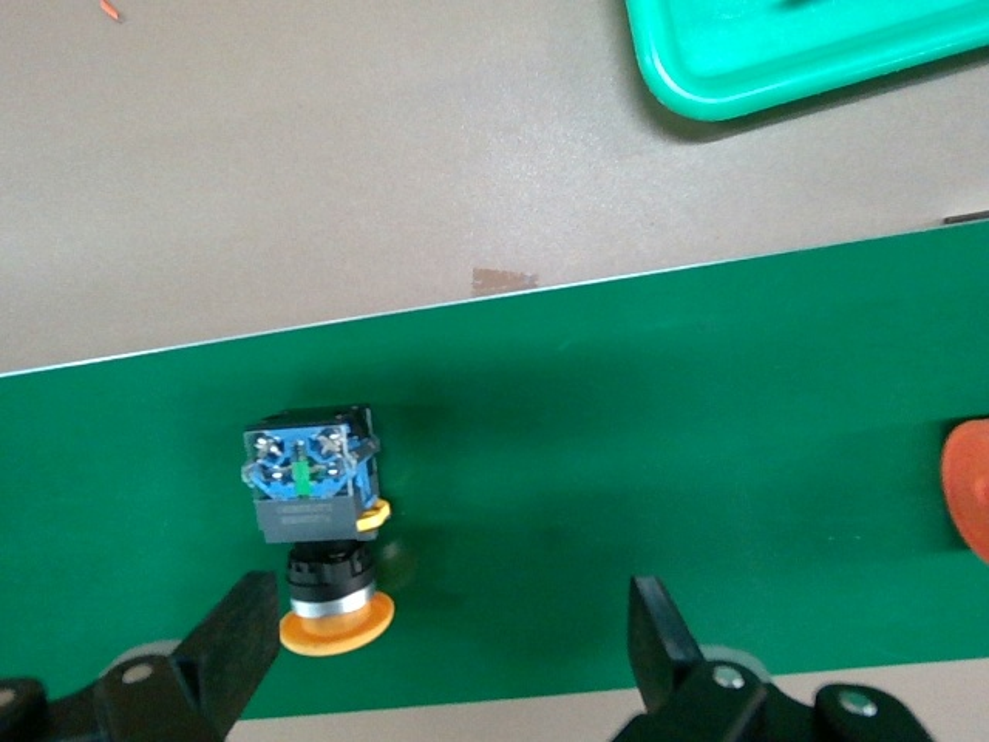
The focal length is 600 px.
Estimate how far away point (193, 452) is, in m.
0.22
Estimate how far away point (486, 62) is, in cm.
25.4
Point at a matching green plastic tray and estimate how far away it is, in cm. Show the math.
Position in the image: (719, 61)
Endpoints: (638, 60), (935, 60)
Apparent size = 935 - 638 = 297 px
Real size ≈ 11.1 cm
Depth = focal length * real size / apparent size = 600 * 11.1 / 297 = 22.4 cm
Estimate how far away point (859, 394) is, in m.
0.19
